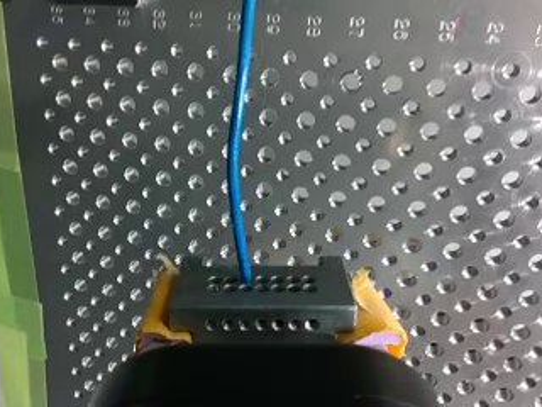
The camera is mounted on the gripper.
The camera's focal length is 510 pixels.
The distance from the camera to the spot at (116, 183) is 299 mm.
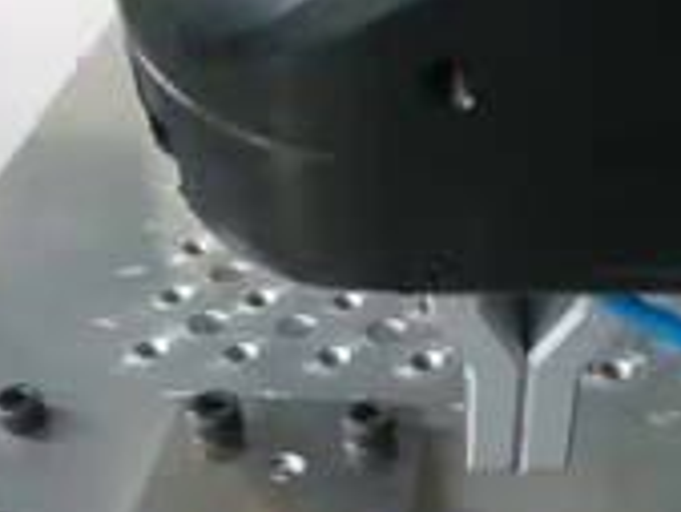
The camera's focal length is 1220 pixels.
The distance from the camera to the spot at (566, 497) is 220 mm.
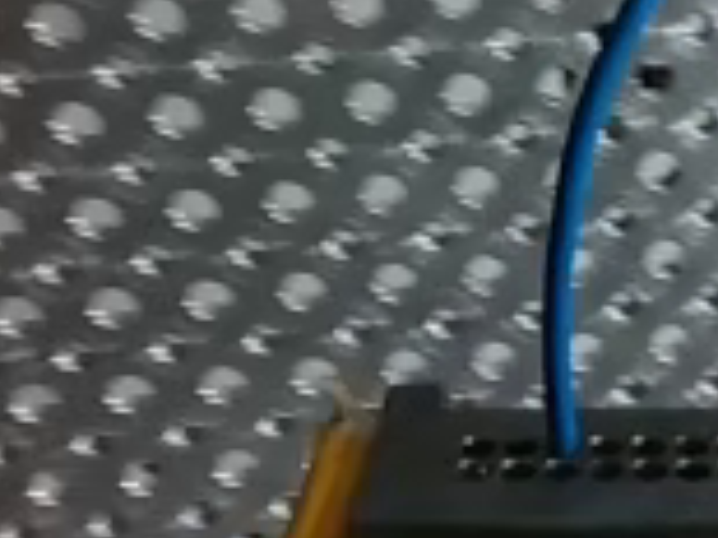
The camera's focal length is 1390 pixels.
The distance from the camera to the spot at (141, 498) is 325 mm.
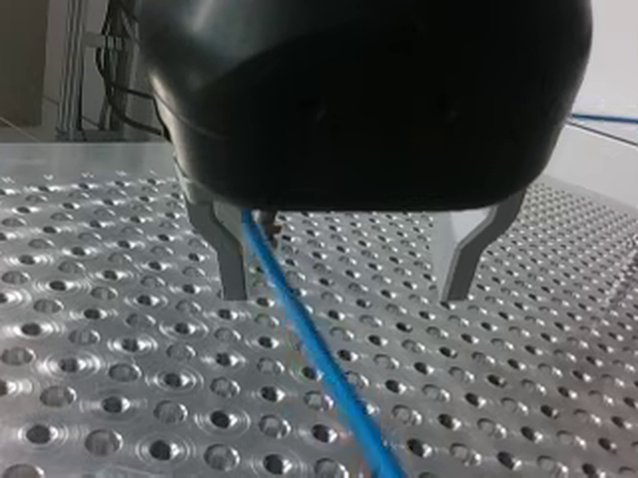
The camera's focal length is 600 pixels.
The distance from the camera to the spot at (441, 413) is 192 mm.
